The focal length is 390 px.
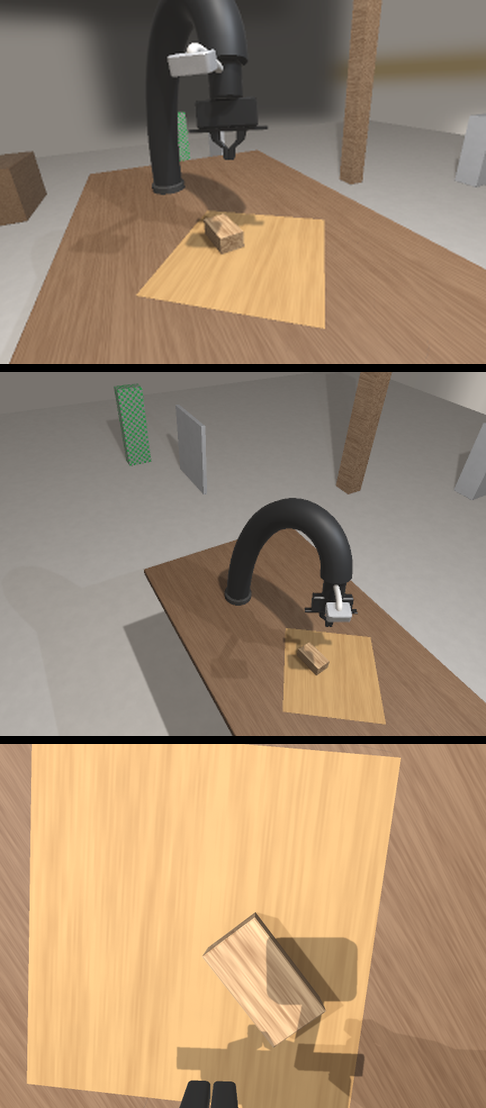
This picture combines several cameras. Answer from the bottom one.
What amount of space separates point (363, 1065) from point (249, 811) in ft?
0.70

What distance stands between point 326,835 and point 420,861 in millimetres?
70

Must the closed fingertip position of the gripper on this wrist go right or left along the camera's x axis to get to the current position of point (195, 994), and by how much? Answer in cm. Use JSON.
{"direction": "left", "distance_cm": 2.5}

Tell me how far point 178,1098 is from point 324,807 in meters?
0.25

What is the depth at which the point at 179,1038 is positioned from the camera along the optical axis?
309mm

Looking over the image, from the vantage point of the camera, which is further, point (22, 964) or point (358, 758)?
point (22, 964)

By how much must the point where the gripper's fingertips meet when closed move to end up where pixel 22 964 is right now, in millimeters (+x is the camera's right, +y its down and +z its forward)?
(-161, -31, 161)

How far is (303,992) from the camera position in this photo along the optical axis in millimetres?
264

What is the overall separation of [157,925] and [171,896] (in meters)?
0.03

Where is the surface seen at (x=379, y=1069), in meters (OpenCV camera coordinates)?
(0.106, 0.112, 0.305)

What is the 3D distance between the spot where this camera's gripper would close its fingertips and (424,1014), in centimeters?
21.4

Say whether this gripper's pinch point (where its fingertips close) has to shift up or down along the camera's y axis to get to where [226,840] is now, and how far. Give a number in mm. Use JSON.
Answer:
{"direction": "up", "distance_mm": 124}

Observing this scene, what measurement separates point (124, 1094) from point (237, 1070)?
0.10 metres

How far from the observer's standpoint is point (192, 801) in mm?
282

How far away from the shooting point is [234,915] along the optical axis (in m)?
0.29

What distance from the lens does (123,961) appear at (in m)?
0.30

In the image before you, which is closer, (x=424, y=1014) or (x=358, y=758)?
(x=358, y=758)

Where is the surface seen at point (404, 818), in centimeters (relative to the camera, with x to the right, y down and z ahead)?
(11.4, -7.6, 27.8)

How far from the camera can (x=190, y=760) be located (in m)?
0.28

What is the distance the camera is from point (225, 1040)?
0.31m

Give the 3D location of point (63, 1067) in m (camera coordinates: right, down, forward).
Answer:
(-0.144, 0.114, 0.317)

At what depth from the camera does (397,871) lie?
11.14 inches

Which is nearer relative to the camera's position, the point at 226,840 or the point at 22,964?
the point at 226,840

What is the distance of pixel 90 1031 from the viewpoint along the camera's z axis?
31.1 cm

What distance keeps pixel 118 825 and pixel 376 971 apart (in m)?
0.22
